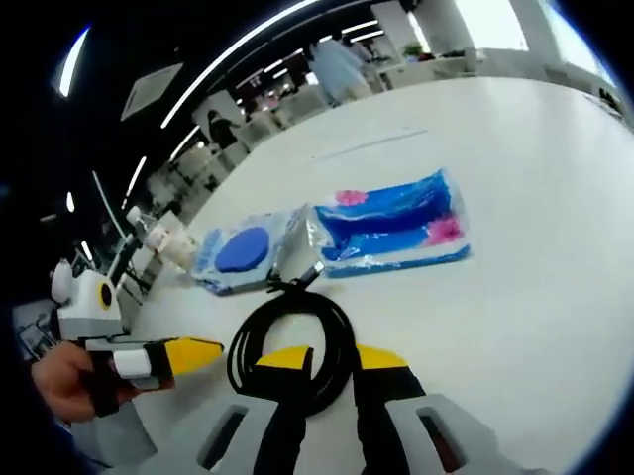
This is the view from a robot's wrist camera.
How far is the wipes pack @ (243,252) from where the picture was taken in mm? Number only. 264
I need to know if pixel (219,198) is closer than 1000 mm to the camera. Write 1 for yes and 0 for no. 1
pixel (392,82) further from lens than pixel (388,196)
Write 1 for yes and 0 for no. 1
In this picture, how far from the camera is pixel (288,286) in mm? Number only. 176
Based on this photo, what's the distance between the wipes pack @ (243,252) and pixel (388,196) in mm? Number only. 194
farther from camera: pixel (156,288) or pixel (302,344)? pixel (156,288)
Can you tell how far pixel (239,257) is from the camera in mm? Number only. 262
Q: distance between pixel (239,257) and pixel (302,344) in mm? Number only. 159
